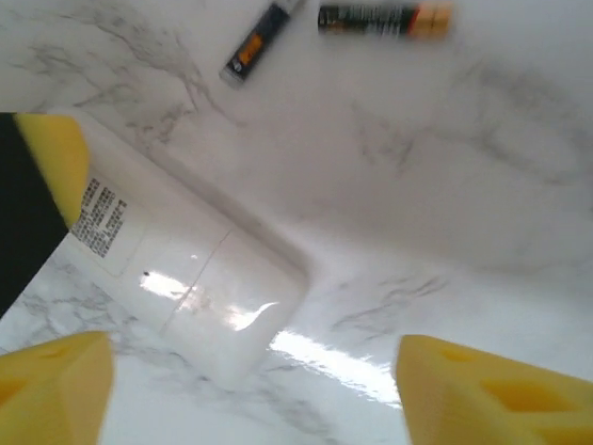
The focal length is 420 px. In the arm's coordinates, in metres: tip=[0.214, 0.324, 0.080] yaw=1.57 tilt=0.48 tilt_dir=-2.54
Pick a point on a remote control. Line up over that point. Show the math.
Remote control: at (187, 275)
Going straight down, the gripper lands at: (308, 280)
Error right in the picture ≈ -0.043 m
Error up in the picture ≈ 0.003 m
Picture right, in the arm's axes = (cos(yaw), sin(yaw)) = (cos(1.57), sin(1.57)) = (0.001, 1.000)
Picture up, in the arm's axes = (-sin(yaw), cos(yaw)) = (-1.000, 0.001)
Move = error right · picture right + error up · picture up = -0.043 · (0.001, 1.000) + 0.003 · (-1.000, 0.001) = (-0.003, -0.043) m
New position = tip + move = (0.214, 0.324) + (-0.003, -0.043) = (0.211, 0.281) m
Length of the move = √((-0.003)² + (-0.043)²) = 0.043 m
Already lined up (within 0.02 m)? 0.043 ≥ 0.02, so no
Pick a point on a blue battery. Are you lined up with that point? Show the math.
Blue battery: at (262, 34)
Going straight down, the gripper lands at: (308, 280)
Error right in the picture ≈ -0.015 m
Error up in the picture ≈ 0.091 m
Picture right, in the arm's axes = (cos(yaw), sin(yaw)) = (cos(1.57), sin(1.57)) = (0.001, 1.000)
Picture up, in the arm's axes = (-sin(yaw), cos(yaw)) = (-1.000, 0.001)
Move = error right · picture right + error up · picture up = -0.015 · (0.001, 1.000) + 0.091 · (-1.000, 0.001) = (-0.091, -0.015) m
New position = tip + move = (0.214, 0.324) + (-0.091, -0.015) = (0.123, 0.309) m
Length of the move = √((-0.091)² + (-0.015)²) = 0.092 m
Lined up (within 0.02 m)? 0.092 ≥ 0.02, so no
